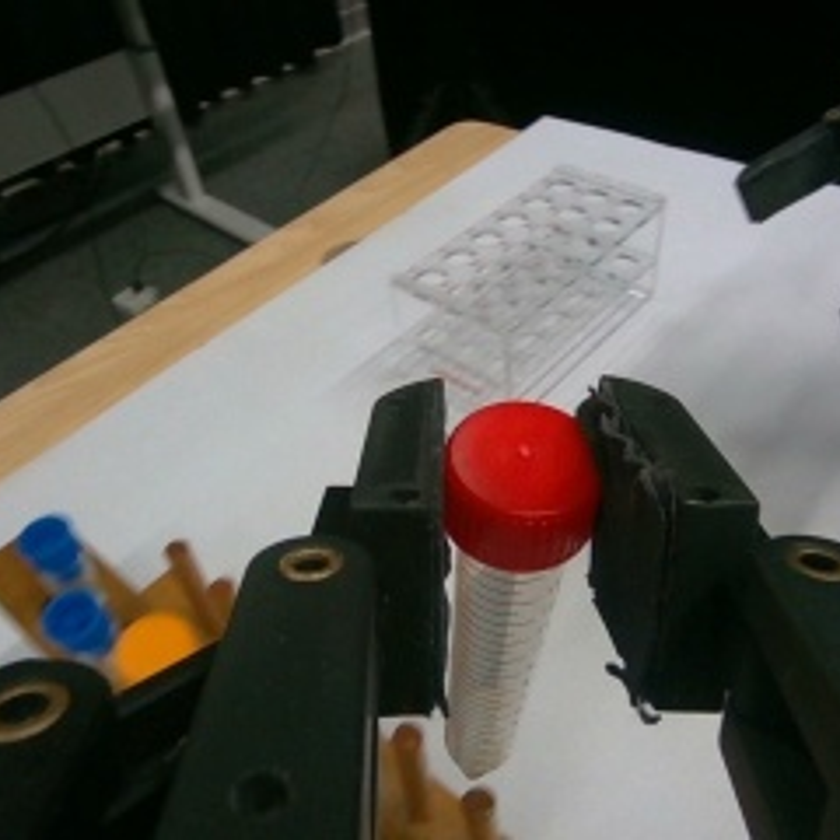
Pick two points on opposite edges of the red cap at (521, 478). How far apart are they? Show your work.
Real span ~ 1.9 cm
Edges: (521, 404), (521, 568)
Apparent span = 568 - 404 = 164 px
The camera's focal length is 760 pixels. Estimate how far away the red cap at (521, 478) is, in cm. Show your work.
Distance from the camera = focal length * real span / apparent span = 760 * 1.9 / 164 = 8.8 cm
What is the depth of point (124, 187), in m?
2.038
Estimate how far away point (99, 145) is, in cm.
212.3
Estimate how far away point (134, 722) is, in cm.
6.2
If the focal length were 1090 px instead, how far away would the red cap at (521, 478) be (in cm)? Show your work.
Distance from the camera = focal length * real span / apparent span = 1090 * 1.9 / 164 = 12.6 cm
